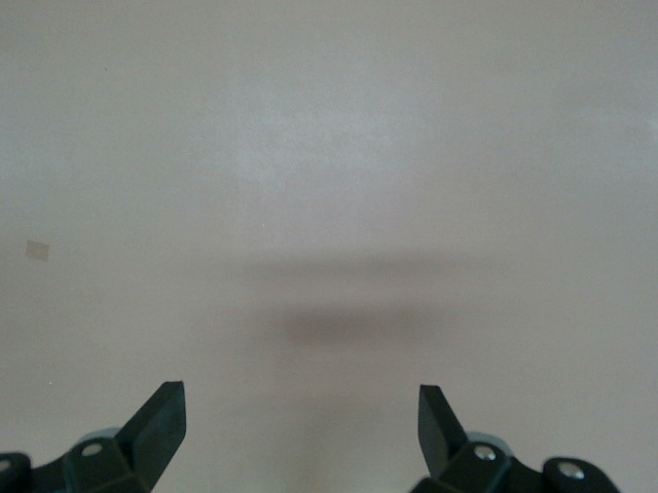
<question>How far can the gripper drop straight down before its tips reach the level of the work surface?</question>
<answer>382 millimetres.</answer>
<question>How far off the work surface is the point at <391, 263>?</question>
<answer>0 millimetres.</answer>
